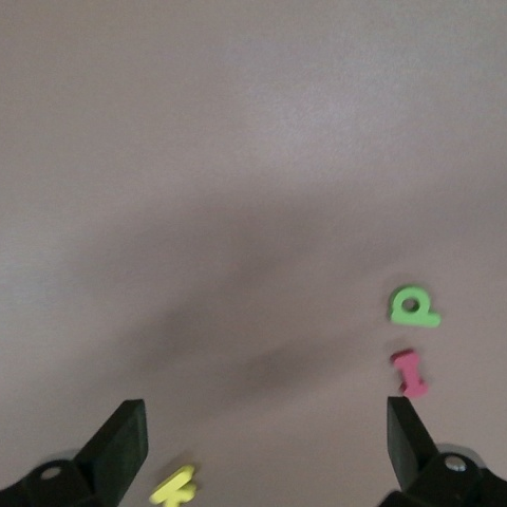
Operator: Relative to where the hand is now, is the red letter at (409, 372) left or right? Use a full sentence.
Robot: To bring the tool in line with the red letter at (409, 372), nudge it right.
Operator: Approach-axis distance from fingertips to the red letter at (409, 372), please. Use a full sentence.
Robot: Only counting the approach direction, the red letter at (409, 372) is forward of the fingertip plane by 10.1 centimeters.
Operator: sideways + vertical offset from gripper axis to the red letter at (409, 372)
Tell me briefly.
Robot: Move 8.7 centimeters to the right and 2.9 centimeters down.
